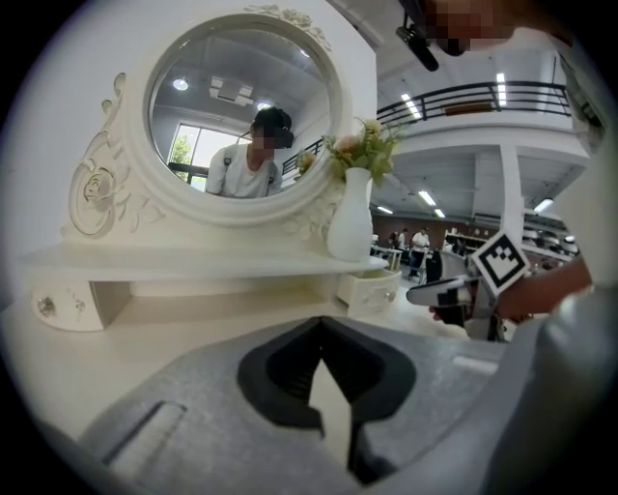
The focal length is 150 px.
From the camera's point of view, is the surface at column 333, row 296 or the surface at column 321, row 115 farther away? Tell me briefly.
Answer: Probably the surface at column 321, row 115.
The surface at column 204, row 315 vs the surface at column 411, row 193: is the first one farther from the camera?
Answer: Nope.
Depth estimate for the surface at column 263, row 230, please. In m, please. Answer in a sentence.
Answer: The surface at column 263, row 230 sits about 0.33 metres away.
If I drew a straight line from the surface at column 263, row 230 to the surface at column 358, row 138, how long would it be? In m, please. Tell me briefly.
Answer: ~0.33 metres
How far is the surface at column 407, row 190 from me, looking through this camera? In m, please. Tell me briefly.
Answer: Close to 4.38 metres.
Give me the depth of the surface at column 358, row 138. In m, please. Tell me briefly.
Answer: Somewhere near 0.31 metres.
